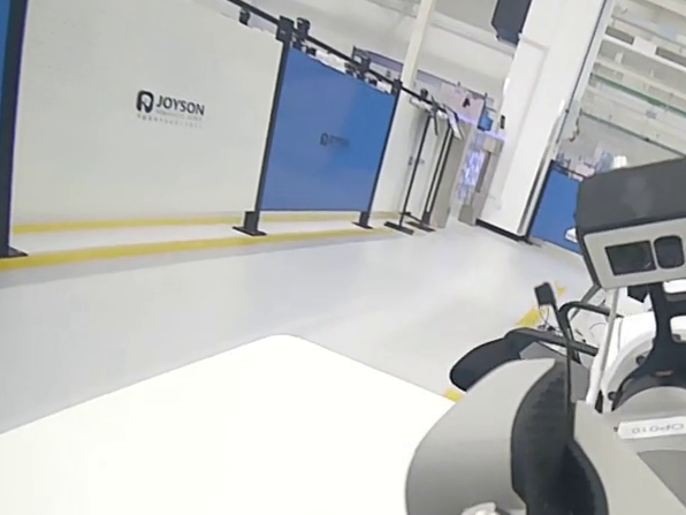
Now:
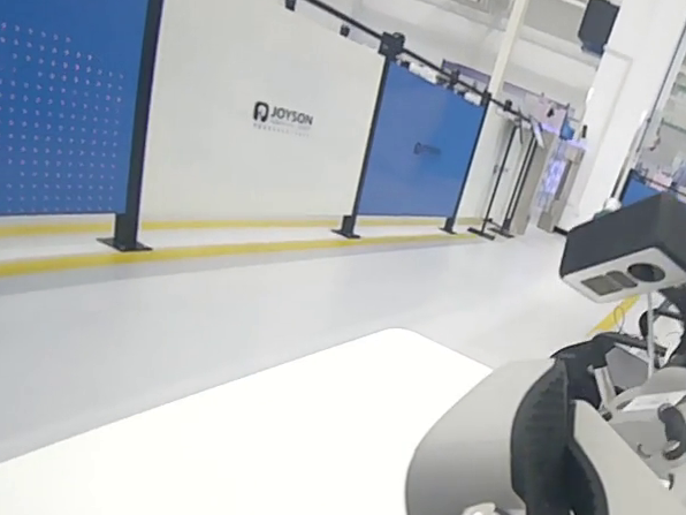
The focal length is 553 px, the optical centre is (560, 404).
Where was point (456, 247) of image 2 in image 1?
[372, 242]
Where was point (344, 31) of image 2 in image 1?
[243, 18]
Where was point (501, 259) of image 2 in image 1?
[421, 254]
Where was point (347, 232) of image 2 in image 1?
[250, 229]
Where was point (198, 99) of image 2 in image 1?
[75, 89]
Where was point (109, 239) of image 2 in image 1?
out of view
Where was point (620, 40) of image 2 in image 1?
[535, 29]
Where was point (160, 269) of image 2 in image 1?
[38, 275]
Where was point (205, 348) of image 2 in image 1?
[92, 361]
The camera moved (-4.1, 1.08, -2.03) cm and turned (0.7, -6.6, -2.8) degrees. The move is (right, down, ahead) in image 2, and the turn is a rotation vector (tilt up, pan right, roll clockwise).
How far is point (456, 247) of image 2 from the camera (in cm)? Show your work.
In image 1: (372, 242)
Lens distortion: small
With the camera's turn undone = (372, 242) rotated by (-0.7, 6.6, 2.8) degrees = (449, 247)
Disparity in x = 449 - 456 = -7 px, too small to triangulate
Estimated depth ≈ 418.7 cm
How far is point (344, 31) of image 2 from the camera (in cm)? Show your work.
In image 1: (243, 18)
Lens distortion: too large to triangulate
Estimated depth ≈ 275.6 cm
